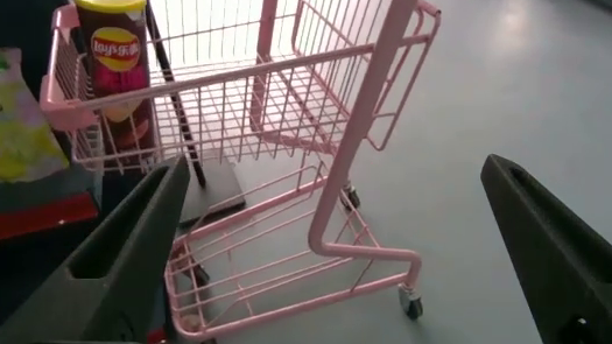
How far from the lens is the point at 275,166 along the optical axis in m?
1.383

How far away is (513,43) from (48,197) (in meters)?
2.271

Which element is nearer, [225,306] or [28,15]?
[28,15]

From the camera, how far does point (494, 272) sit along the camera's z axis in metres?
1.120

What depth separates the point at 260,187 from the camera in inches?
51.19

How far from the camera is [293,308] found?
2.878ft

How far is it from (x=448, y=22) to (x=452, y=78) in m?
0.610

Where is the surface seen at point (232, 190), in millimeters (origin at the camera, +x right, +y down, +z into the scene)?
(-245, 64, 1281)

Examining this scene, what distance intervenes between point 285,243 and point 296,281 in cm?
14.2

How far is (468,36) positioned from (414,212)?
1.357 meters

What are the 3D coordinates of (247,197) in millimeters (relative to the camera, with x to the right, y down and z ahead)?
(-194, 88, 1280)

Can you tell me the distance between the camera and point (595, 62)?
1998mm

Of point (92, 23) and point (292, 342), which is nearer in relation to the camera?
point (92, 23)

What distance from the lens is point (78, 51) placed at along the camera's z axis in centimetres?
59.8

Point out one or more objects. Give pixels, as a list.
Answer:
- cart (375, 111)

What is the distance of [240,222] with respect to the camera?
1.168 metres

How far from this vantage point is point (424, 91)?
1776mm
